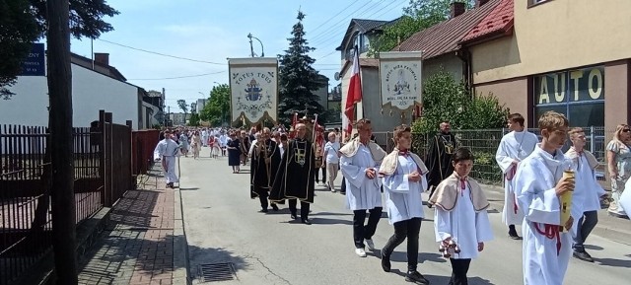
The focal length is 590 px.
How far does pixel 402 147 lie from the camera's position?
6.92 metres

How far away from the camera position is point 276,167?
41.0 feet

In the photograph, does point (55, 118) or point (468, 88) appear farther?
point (468, 88)

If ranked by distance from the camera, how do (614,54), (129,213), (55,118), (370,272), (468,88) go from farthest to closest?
1. (468,88)
2. (614,54)
3. (129,213)
4. (370,272)
5. (55,118)

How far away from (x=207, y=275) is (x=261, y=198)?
530 cm

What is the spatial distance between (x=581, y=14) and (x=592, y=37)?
2.65ft

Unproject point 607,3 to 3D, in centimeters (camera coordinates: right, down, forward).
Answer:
(721, -343, 1455)

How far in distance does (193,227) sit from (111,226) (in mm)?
1497

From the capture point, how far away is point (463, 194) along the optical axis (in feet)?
18.8

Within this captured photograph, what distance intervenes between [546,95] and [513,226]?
942 centimetres

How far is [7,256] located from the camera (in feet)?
18.0

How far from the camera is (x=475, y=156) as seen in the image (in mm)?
17125

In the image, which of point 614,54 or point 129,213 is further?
point 614,54

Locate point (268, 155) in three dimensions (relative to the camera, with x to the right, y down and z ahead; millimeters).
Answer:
(-1003, 274, 12617)

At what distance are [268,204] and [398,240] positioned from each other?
6.86 m

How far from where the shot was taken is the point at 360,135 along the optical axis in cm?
818

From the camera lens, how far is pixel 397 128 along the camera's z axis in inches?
278

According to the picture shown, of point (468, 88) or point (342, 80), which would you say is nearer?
point (468, 88)

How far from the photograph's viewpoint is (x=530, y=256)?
4633mm

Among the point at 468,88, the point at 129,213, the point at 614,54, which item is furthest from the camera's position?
the point at 468,88

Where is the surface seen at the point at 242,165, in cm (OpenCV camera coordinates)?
(-358, 110, 2872)

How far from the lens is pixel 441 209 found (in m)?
5.70

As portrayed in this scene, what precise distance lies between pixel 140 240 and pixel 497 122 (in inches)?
523
